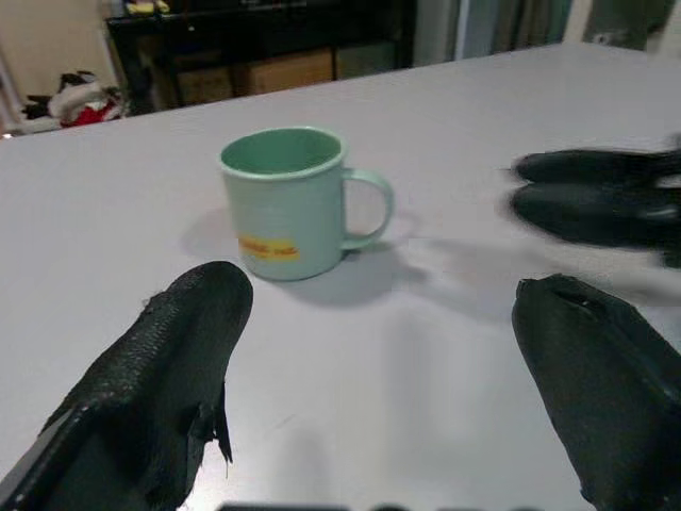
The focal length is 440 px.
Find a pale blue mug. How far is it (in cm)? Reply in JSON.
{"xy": [303, 220], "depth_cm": 25.9}
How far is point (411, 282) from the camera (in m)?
0.282
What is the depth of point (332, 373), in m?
0.229
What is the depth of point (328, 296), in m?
0.274
